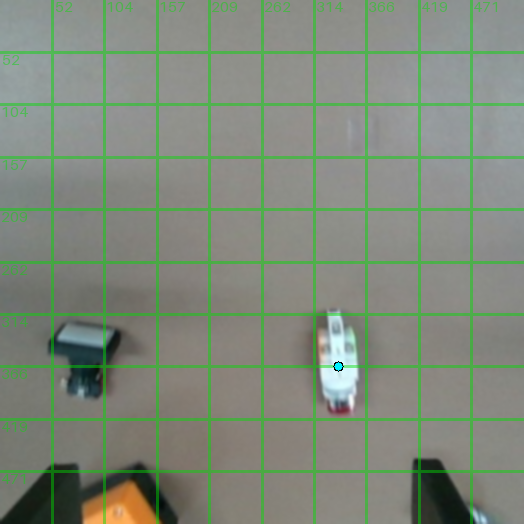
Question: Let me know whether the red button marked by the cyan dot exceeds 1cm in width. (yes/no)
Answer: yes

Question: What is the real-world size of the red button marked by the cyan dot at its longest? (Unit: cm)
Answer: 8.4

